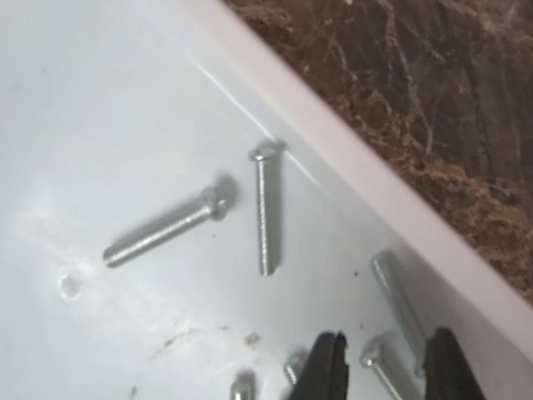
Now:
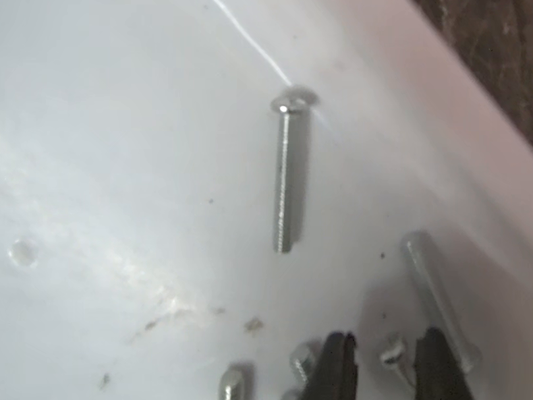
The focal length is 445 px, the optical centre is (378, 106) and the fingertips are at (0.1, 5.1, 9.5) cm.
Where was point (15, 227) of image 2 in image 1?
[63, 265]
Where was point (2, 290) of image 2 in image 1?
[52, 317]
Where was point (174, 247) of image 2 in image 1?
[185, 275]
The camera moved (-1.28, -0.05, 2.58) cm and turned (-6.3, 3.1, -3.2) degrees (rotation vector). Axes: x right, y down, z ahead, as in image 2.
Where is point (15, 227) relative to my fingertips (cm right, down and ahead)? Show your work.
Same point in image 1: (63, 265)
Lens distortion: small
Without the rotation = (63, 265) rotated by (6.3, -3.1, 3.2) degrees = (29, 199)
Disparity in y = 199 - 227 = -28 px
Pixels from centre = 199 - 106 = 93 px
Depth = (focal length * move down - pixels from centre * move ahead) / disparity = (445 * (-0.05) - 93 * 2.58) / (-28) = (-22.25 - 239.94) / (-28) = -262.19 / (-28) = 9.4 cm
Right of the camera ~ -7.7 cm
Down from the camera ~ 2.4 cm
Offset = (right, down, depth) - fingertips = (-7.7, 2.4, 9.4) - (0.1, 5.1, 9.5) = (-7.8, -2.7, -0.1) cm
Is that point where the fingertips would close? no
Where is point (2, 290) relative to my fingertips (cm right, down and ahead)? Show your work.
Same point in image 1: (52, 317)
Lens distortion: small, but non-square pixels can throw off triangulation
Depth by eye ~ 9.4 cm
Right of the camera ~ -8.0 cm
Down from the camera ~ 3.6 cm
Offset = (right, down, depth) - fingertips = (-8.0, 3.6, 9.4) - (0.1, 5.1, 9.5) = (-8.1, -1.5, -0.1) cm
Is that point where the fingertips would close? no
